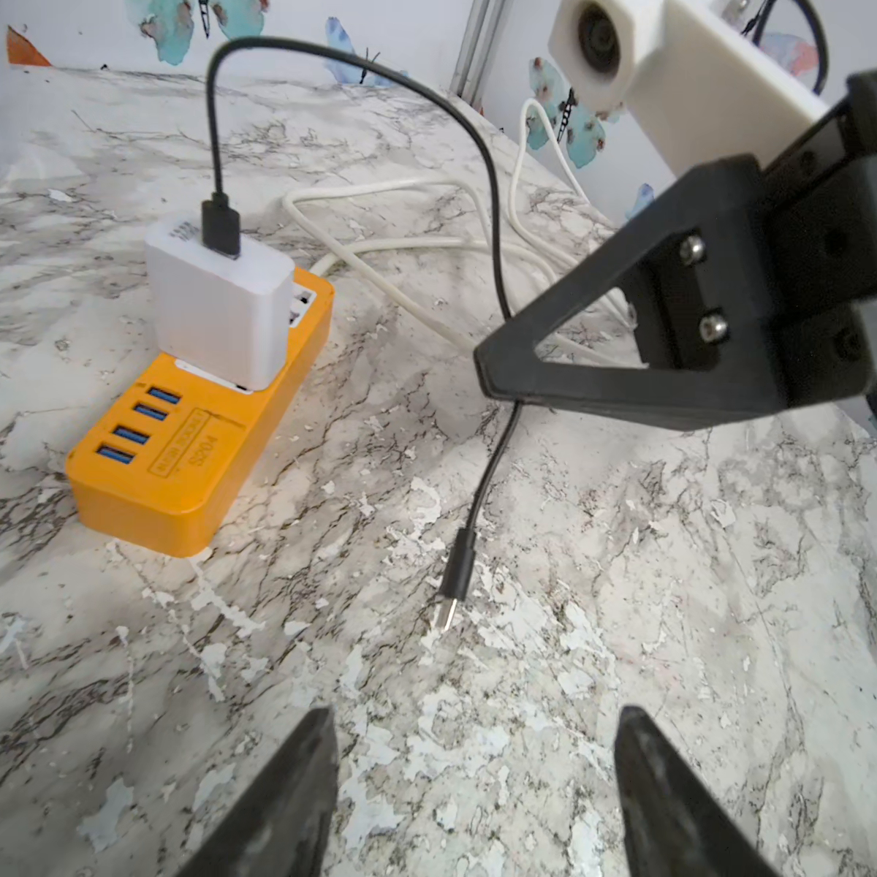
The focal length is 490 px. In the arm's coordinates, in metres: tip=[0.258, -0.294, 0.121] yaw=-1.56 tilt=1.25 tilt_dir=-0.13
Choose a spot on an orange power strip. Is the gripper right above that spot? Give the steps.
Orange power strip: pixel (184, 472)
Going straight down, the gripper lands at: (353, 818)
Offset right in the picture ≈ -0.086 m
Offset up in the picture ≈ 0.093 m
Picture right, in the arm's axes = (cos(yaw), sin(yaw)) = (cos(-1.56), sin(-1.56)) = (0.011, -1.000)
Picture up, in the arm's axes = (-sin(yaw), cos(yaw)) = (1.000, 0.011)
Move = offset right * picture right + offset up * picture up = -0.086 * (0.011, -1.000) + 0.093 * (1.000, 0.011) = (0.092, 0.087) m
New position = tip + move = (0.258, -0.294) + (0.092, 0.087) = (0.350, -0.207) m
Distance to move = sqrt(0.092^2 + 0.087^2) = 0.127 m
Lined up (within 0.02 m)? 0.127 >= 0.02, so no
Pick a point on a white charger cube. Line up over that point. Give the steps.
White charger cube: pixel (215, 312)
Going straight down, the gripper lands at: (353, 818)
Offset right in the picture ≈ -0.090 m
Offset up in the picture ≈ 0.141 m
Picture right, in the arm's axes = (cos(yaw), sin(yaw)) = (cos(-1.56), sin(-1.56)) = (0.011, -1.000)
Picture up, in the arm's axes = (-sin(yaw), cos(yaw)) = (1.000, 0.011)
Move = offset right * picture right + offset up * picture up = -0.090 * (0.011, -1.000) + 0.141 * (1.000, 0.011) = (0.140, 0.092) m
New position = tip + move = (0.258, -0.294) + (0.140, 0.092) = (0.398, -0.202) m
Distance to move = sqrt(0.140^2 + 0.092^2) = 0.168 m
Lined up already (within 0.02 m)? 0.168 >= 0.02, so no
